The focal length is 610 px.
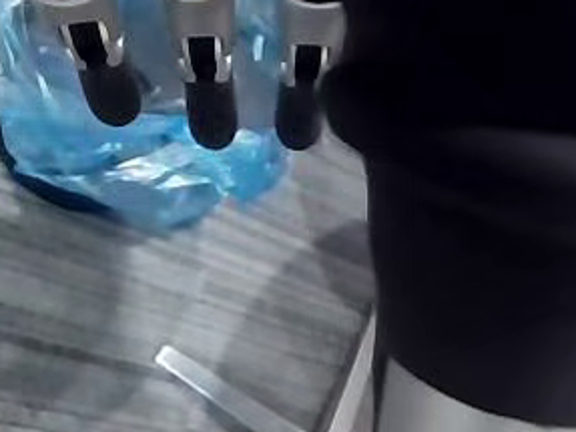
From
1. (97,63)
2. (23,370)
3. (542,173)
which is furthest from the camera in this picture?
(23,370)

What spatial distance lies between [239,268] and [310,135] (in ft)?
1.773

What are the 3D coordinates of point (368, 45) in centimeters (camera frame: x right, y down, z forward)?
(0.8, -1.7, 6.1)

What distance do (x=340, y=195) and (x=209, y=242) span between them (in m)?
0.186

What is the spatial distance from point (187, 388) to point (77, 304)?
0.146 meters

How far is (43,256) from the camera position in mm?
580

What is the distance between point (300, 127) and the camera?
15.0cm

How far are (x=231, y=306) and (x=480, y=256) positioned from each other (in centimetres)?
62.8

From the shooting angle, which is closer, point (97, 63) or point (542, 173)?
point (542, 173)

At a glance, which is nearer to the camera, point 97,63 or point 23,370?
point 97,63

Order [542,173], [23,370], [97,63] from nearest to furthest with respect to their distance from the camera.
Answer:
1. [542,173]
2. [97,63]
3. [23,370]

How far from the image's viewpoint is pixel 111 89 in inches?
6.21

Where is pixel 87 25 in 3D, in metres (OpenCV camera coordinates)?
(-0.044, -0.042, 0.137)

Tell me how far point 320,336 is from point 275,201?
0.565 ft

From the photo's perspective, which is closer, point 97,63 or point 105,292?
point 97,63

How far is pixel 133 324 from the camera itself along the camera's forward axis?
24.35 inches

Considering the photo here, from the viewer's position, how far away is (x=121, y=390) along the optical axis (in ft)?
1.995

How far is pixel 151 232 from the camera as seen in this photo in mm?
635

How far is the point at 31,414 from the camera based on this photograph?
1.855 feet

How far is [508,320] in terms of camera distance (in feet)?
0.199

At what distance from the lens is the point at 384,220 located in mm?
68

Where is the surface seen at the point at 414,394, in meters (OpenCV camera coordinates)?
(0.015, 0.022, 0.073)
